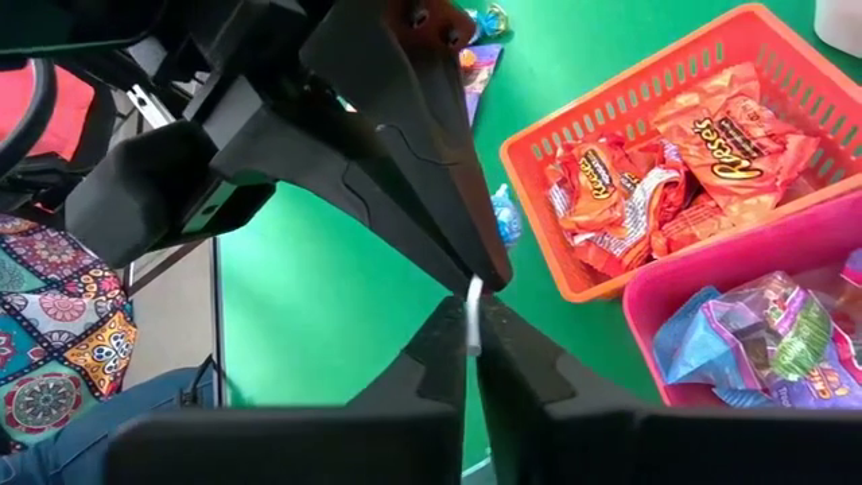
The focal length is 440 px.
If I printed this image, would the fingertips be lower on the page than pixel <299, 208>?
Yes.

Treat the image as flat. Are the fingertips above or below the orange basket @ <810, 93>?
Below.

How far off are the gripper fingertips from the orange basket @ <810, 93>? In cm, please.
About 21.5 cm.

